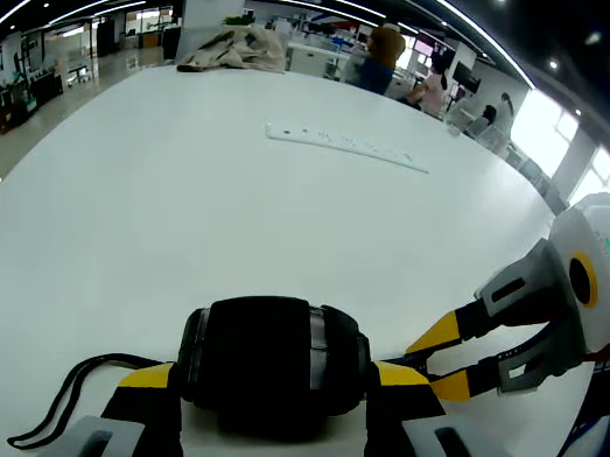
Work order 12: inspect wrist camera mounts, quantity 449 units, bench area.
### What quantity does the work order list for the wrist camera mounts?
449 units

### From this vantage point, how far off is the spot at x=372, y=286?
0.204 m

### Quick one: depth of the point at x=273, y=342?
0.069 m

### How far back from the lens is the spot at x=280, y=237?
0.216 m

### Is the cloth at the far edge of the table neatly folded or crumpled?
It is lying crumpled in a loose heap.

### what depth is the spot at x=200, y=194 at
0.228 m

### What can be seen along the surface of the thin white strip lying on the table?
It has small dark markings spaced along its length.

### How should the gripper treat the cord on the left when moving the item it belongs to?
Keep the cord clear of the fingers so it doesn't snag or get pinched.

